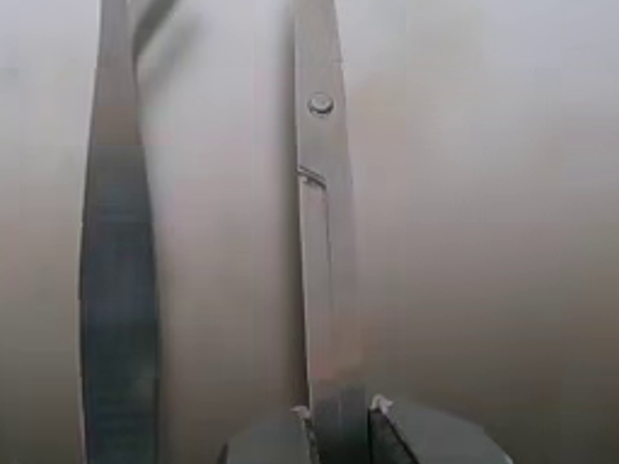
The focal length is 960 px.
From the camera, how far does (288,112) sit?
0.122 meters

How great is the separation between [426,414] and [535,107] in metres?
0.054

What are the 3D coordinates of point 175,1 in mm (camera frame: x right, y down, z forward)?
(-18, -30, 129)

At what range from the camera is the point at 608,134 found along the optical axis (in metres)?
0.127

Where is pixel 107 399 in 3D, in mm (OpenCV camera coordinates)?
(-23, 19, 104)

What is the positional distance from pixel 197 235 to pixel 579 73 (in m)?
0.056

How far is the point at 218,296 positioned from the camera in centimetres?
11.2

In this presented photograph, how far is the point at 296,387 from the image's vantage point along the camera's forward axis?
0.349 feet

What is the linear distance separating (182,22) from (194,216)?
28 mm

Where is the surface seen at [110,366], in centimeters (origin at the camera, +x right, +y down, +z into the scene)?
(-2.3, 1.5, 10.6)

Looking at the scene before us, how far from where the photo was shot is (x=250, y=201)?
0.383ft

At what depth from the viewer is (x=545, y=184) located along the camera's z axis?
0.403 feet

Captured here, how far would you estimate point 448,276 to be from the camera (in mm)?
116

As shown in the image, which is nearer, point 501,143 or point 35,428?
point 35,428

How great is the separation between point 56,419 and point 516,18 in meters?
0.082

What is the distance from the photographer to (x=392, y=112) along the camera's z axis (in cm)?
12.4

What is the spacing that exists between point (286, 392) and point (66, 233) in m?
0.033

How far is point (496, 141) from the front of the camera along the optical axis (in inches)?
4.89
